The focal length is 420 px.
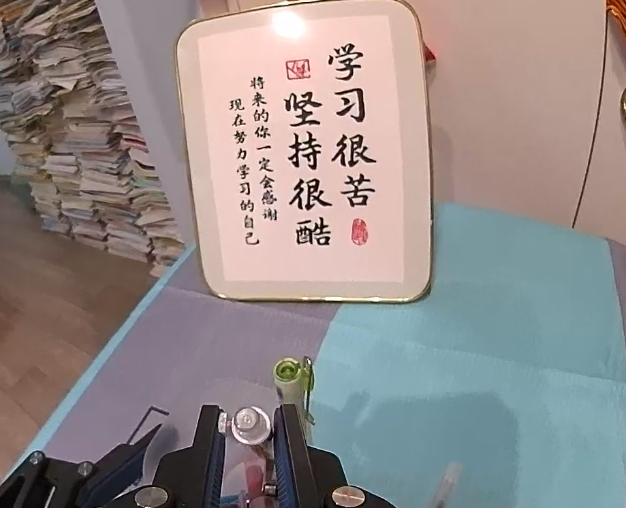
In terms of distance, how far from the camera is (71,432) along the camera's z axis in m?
0.263

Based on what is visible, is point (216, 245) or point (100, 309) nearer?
point (216, 245)

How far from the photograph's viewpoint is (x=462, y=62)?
49.3cm

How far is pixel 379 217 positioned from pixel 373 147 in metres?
0.053

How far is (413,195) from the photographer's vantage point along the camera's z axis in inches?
12.19

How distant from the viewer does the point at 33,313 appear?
114.3 cm

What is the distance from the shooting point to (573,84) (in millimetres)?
434

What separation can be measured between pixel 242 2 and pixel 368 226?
45.8 centimetres

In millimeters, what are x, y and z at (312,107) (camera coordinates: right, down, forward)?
(2, -111, 303)

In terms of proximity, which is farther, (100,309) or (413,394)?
(100,309)

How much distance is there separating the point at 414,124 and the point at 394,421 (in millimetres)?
209

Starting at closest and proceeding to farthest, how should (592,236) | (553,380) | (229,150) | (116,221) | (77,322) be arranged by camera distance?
(553,380)
(229,150)
(592,236)
(77,322)
(116,221)

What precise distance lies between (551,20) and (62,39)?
3.218 feet

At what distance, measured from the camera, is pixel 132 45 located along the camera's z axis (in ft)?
2.013

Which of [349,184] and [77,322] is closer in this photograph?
[349,184]

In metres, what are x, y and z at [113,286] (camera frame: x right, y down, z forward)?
(-0.616, 0.092, 1.196)

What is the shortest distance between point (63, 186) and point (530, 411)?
1.439 meters

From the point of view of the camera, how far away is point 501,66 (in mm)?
471

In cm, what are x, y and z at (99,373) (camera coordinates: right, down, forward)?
(-17.7, 9.8, 30.8)

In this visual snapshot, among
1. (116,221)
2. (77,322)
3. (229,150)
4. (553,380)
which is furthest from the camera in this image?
(116,221)

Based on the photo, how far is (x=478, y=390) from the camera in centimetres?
26.7

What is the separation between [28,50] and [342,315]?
3.688 feet

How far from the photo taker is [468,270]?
35.7 cm
